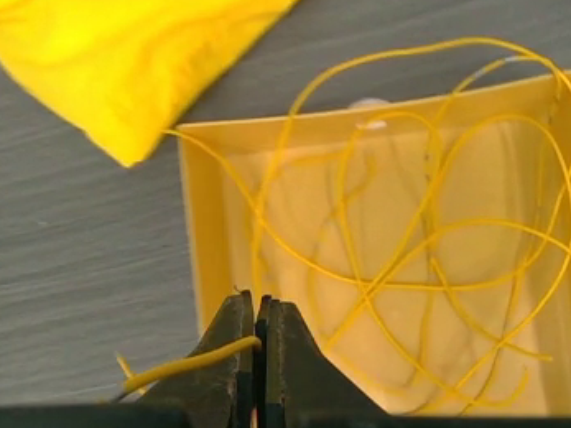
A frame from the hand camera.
(1) Using depth, how far is the spot at (499, 7) from the spot at (535, 41)? Roughly is fine. Don't use digits.
Solution: Three centimetres.
(2) What's the distance to the spot at (32, 66) from the camera position? Roughly is fine. Don't use digits.
Solution: Thirty-seven centimetres.
(3) So how far is the spot at (341, 0) from the spot at (32, 66)? Roughly is fine. Don't use digits.
Solution: Eighteen centimetres.
